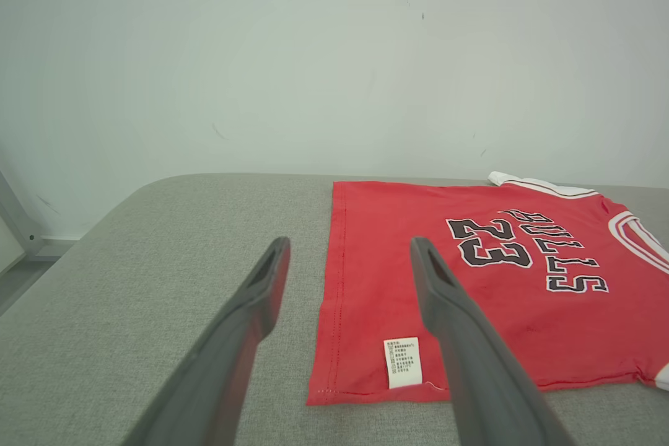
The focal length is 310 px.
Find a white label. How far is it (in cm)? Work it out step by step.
Position in the image: (401, 362)
Endpoints: (386, 364), (420, 360)
Span in the image = sqrt((420 - 386)**2 + (364 - 360)**2) = 34 px
True span ~ 2.5 cm
Distance = focal length * true span / span in the image = 310 * 2.5 / 34 = 22.8 cm
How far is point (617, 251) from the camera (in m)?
0.34
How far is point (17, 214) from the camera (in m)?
0.66
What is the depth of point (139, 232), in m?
0.36
